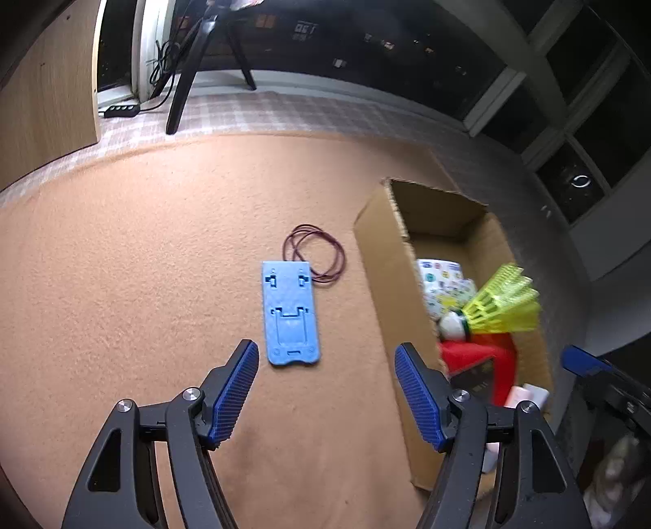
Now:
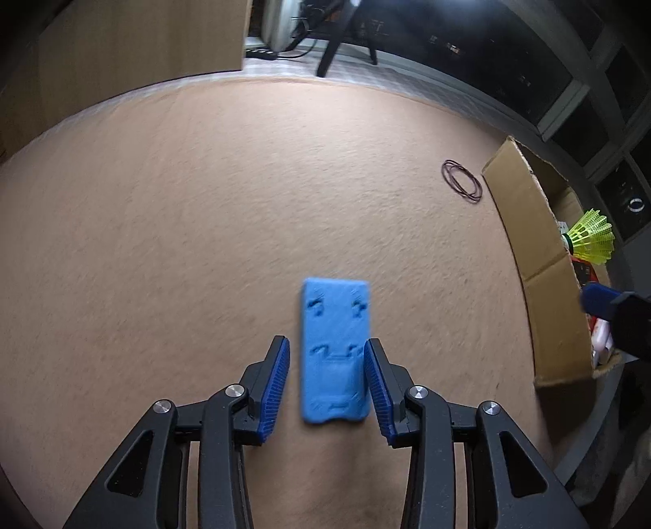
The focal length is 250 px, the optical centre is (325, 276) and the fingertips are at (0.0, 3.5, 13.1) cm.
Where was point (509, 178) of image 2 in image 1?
[379, 242]
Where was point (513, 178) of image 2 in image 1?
[384, 243]
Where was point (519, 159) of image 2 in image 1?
[392, 216]
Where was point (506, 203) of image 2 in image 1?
[376, 275]
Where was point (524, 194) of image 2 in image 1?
[395, 268]
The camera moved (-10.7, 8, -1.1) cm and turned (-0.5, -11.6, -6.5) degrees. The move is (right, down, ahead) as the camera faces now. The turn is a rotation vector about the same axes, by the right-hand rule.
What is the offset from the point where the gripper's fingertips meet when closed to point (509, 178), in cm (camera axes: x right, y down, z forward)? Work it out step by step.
Same point in image 1: (379, 242)
Lens distortion: too large to triangulate
Depth by eye ≈ 19.8 cm
Right of the camera ≈ 19.7 cm
Down from the camera ≈ -10.5 cm
Offset = (right, down, depth) - fingertips = (19.7, -10.5, 19.8) - (0.0, 3.5, 13.1) = (19.7, -14.0, 6.7) cm
Between the fingers? no
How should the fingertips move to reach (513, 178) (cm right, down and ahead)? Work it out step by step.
Same point in image 1: (384, 243)
Lens distortion: too large to triangulate
Depth by eye ≈ 19.2 cm
Right of the camera ≈ 19.8 cm
Down from the camera ≈ -10.4 cm
Offset = (right, down, depth) - fingertips = (19.8, -10.4, 19.2) - (0.0, 3.5, 13.1) = (19.8, -13.9, 6.1) cm
Between the fingers? no
